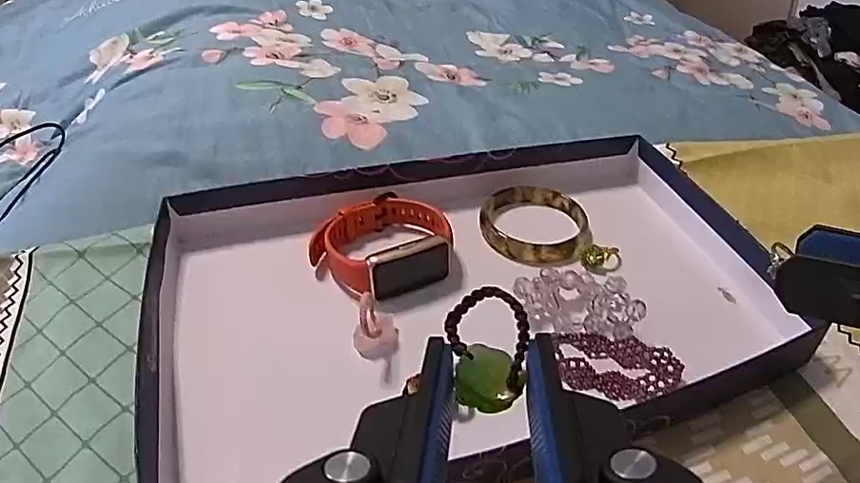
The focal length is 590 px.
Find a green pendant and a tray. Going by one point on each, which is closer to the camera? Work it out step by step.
Green pendant: at (481, 375), depth ~ 12.6 cm
Tray: at (254, 383), depth ~ 23.1 cm
Comparison: 12.6 < 23.1
Closer: green pendant
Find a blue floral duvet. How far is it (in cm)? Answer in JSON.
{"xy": [334, 23], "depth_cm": 83.9}
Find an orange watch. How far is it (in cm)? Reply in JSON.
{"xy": [392, 272], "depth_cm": 27.3}
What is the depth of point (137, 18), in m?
0.776
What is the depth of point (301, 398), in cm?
22.8
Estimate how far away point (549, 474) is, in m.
0.081
